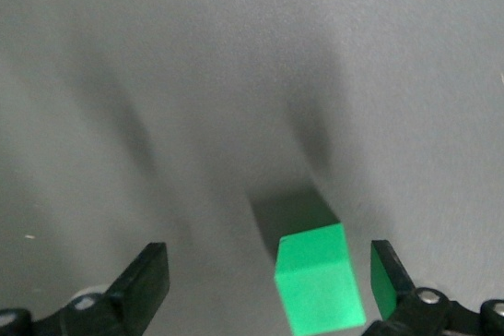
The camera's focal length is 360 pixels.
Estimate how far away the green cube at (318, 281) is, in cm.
16.6
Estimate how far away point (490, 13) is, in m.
0.16
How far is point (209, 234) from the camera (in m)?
0.20
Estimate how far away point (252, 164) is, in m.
0.18
